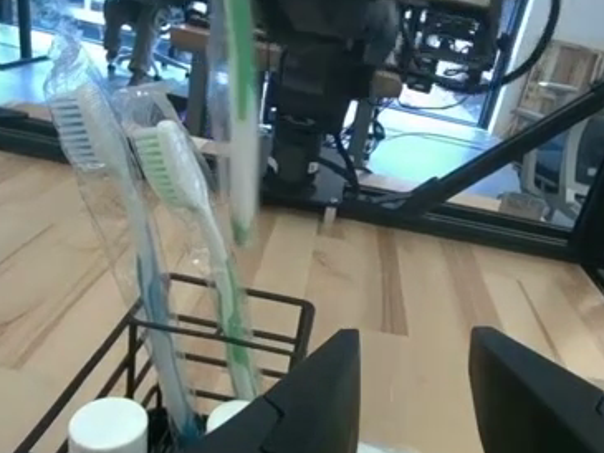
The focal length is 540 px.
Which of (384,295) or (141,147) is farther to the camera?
(384,295)

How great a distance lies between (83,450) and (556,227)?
2.017 feet

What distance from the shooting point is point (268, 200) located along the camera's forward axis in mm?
608

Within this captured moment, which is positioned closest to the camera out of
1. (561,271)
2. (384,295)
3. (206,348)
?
(206,348)

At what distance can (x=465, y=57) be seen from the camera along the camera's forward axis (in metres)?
0.249

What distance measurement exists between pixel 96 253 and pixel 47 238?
4.5 cm

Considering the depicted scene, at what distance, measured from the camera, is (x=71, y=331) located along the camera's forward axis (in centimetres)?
36.5

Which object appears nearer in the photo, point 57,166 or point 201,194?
point 201,194

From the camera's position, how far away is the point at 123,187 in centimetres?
19.9

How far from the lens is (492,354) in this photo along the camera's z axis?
0.087 m

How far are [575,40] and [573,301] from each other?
385.5 centimetres

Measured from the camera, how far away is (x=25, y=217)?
1.632 ft

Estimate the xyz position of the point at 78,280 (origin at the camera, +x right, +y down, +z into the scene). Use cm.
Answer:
(-16.4, 4.1, 42.1)

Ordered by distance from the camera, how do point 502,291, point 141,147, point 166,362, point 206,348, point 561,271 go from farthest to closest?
point 561,271, point 502,291, point 206,348, point 166,362, point 141,147

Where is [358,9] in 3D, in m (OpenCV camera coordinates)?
(0.024, -0.090, 0.225)

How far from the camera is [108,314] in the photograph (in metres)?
0.388

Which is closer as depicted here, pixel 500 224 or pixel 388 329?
pixel 388 329

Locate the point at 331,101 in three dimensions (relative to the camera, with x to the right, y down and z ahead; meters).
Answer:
(0.032, -0.127, 0.556)

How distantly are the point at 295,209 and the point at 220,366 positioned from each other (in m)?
0.287

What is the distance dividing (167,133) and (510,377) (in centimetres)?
13.5

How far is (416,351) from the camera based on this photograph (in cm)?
39.8

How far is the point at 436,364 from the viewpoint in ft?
1.266
